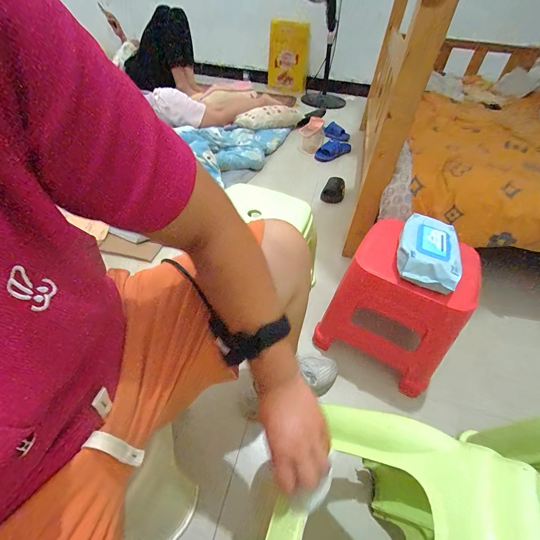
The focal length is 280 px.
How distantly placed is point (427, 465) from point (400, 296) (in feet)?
1.158

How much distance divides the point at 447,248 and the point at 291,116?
5.816 feet

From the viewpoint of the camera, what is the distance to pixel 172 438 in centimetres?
48.7

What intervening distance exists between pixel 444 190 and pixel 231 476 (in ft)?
3.133

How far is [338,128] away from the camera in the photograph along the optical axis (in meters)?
2.169

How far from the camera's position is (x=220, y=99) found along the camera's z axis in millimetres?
2035

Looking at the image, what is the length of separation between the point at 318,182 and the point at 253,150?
1.367ft

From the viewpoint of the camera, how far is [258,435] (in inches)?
24.09

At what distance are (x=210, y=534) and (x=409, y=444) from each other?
0.443m

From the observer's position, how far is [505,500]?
245 mm

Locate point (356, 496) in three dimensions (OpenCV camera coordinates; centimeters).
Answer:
(17.4, 45.6, 56.8)

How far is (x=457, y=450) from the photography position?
29.2 cm

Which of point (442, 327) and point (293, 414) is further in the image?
point (442, 327)

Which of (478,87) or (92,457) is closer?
(92,457)

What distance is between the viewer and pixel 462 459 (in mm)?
280

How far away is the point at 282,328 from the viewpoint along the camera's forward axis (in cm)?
34.2

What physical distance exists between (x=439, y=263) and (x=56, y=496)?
24.55 inches

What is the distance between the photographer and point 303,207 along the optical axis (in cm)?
77.2

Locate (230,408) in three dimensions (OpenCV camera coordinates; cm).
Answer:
(-8.7, 30.7, 62.4)

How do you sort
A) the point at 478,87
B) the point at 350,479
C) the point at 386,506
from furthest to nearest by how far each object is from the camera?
the point at 478,87, the point at 350,479, the point at 386,506

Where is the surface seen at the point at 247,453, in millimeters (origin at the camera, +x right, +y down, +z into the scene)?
(-49, 390, 599)

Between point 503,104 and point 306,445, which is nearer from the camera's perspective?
point 306,445

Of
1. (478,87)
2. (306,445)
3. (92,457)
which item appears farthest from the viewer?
(478,87)
